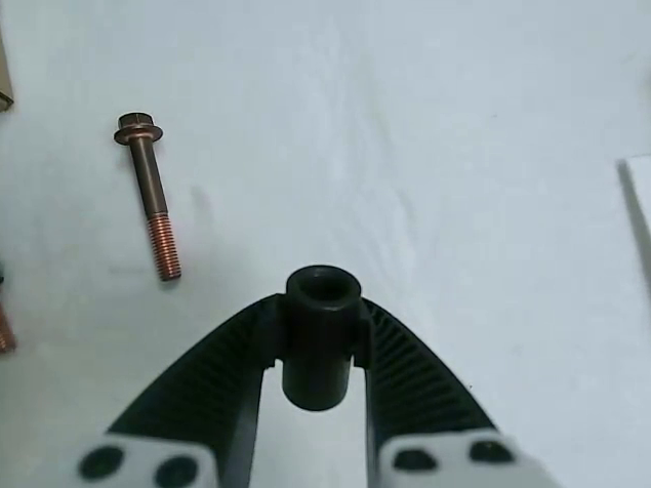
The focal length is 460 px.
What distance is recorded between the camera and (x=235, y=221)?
0.201m

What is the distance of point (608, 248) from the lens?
0.195m

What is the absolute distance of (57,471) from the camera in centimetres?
7.0

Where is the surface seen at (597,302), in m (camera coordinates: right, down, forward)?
(0.112, 0.024, 0.194)

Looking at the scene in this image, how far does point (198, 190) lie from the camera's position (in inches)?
7.99

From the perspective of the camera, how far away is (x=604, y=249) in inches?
7.69

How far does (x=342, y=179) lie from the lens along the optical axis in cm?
20.1

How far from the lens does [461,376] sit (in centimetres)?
19.2

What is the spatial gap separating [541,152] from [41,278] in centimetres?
22.3

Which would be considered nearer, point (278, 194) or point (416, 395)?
point (416, 395)

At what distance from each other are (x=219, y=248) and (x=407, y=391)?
0.125 m

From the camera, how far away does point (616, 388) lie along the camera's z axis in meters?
0.191

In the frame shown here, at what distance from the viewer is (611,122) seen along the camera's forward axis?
0.200 meters

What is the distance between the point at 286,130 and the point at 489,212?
0.094 metres

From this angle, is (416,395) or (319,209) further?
(319,209)

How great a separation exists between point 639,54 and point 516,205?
87 mm

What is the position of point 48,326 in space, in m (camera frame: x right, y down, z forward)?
(-0.119, 0.036, 0.200)

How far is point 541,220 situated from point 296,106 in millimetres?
116

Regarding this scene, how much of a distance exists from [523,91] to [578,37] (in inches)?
1.38

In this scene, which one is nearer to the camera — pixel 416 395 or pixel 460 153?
pixel 416 395

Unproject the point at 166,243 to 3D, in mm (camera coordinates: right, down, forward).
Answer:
(-67, 0, 194)
